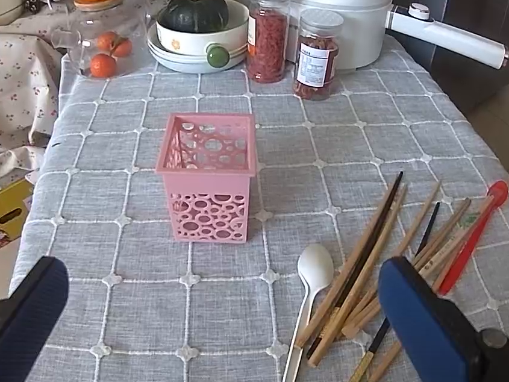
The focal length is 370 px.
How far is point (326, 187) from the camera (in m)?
0.393
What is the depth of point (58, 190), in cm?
39.2
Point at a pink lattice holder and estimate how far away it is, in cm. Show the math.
Position in the image: (199, 202)
Endpoints: (203, 241), (208, 114)
Size in pixels = √((208 - 203)² + (241 - 114)²) = 127 px
Real size ≈ 11.6 cm
Distance from the camera = focal length · real size / size in pixels = 370 · 11.6 / 127 = 33.8 cm
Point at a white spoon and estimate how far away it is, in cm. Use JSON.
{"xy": [316, 270], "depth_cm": 30.4}
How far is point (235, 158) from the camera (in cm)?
35.7
